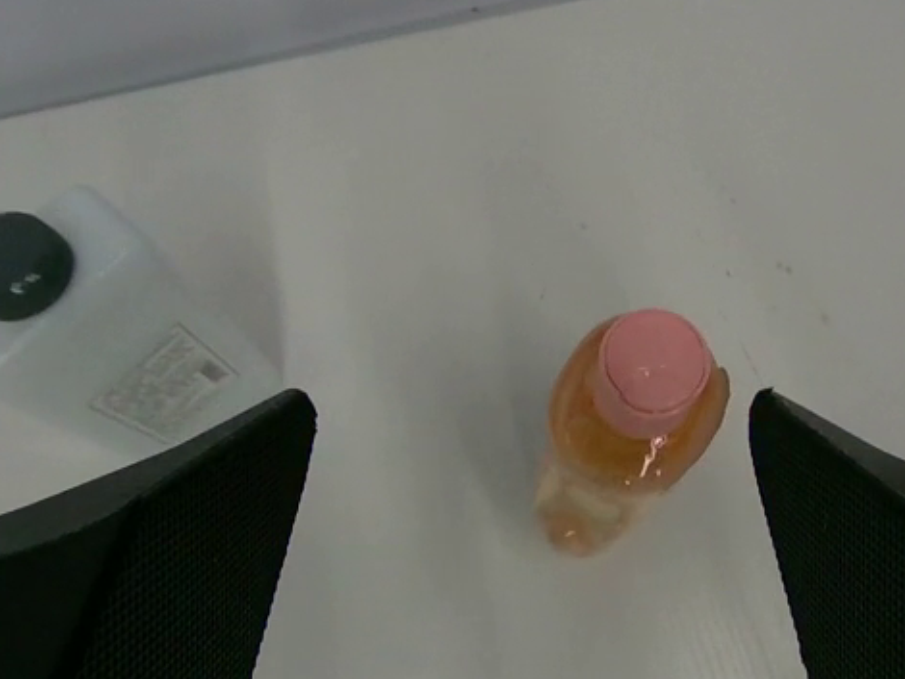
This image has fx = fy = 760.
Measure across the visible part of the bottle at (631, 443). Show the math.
Actual size ≈ 4.9 cm
Edges: (561, 373), (671, 483)
Size in pixels = √((671 − 561)² + (483 − 373)²) = 156 px
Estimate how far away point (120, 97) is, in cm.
48.0
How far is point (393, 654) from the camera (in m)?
0.36
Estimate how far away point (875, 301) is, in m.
0.43
